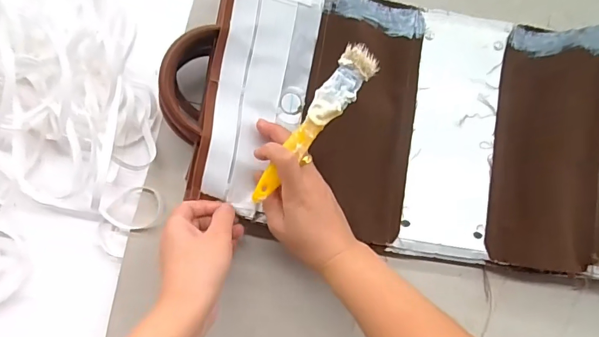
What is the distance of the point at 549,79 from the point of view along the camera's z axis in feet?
1.45

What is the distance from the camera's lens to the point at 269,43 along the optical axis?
412mm

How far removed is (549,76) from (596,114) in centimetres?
5.8

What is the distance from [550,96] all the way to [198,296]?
15.28 inches

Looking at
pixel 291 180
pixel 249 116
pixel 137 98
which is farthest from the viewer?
pixel 137 98

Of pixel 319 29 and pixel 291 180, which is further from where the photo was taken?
pixel 319 29

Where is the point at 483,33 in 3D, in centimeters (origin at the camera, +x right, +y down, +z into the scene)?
(19.4, -14.3, 45.7)

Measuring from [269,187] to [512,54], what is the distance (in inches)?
11.65

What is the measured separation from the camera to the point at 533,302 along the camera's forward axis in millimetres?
447

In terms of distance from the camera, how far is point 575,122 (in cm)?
43.6

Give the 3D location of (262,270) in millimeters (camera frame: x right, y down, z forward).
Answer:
(-38, 104, 441)

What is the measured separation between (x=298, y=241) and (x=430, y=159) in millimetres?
166

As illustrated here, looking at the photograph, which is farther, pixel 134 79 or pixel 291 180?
pixel 134 79

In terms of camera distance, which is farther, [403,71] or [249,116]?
[403,71]

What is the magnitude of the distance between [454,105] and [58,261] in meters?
0.45

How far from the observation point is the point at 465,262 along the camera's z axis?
0.44m

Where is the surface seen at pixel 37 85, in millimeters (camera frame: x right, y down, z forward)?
(-278, -88, 460)

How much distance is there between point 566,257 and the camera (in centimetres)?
41.6

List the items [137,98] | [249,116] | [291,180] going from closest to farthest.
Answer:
[291,180]
[249,116]
[137,98]

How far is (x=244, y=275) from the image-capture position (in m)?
0.44

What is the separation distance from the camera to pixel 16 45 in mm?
389

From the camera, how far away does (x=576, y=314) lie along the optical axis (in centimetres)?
44.9

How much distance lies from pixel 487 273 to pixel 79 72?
473mm
